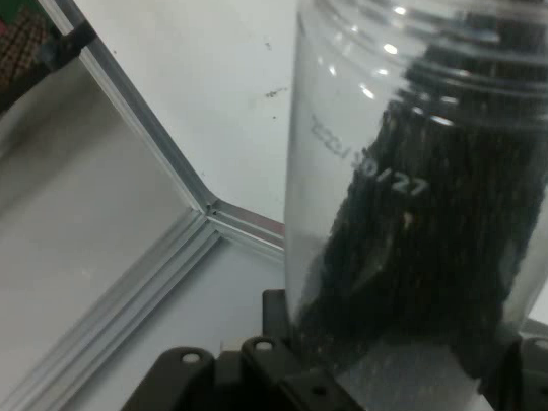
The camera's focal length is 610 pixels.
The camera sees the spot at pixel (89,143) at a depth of 1.73 meters.
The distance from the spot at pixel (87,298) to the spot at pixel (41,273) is 0.20 meters.
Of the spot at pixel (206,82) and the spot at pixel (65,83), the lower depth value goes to the spot at pixel (206,82).
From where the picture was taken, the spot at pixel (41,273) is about 1.35 meters away.
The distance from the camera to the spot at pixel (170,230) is 1.12 meters.
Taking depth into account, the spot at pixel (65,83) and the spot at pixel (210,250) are 1.30 meters apart.
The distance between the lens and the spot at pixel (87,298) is 1.21 meters.
